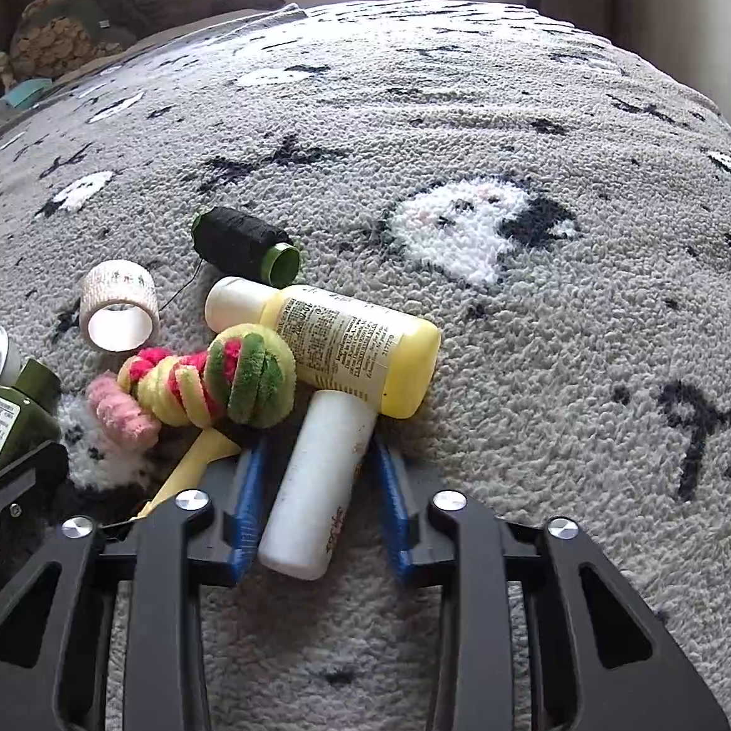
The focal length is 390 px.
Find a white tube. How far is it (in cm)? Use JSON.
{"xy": [318, 487], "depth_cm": 9.3}
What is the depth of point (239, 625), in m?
0.088
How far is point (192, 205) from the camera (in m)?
0.209
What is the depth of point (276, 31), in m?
0.512
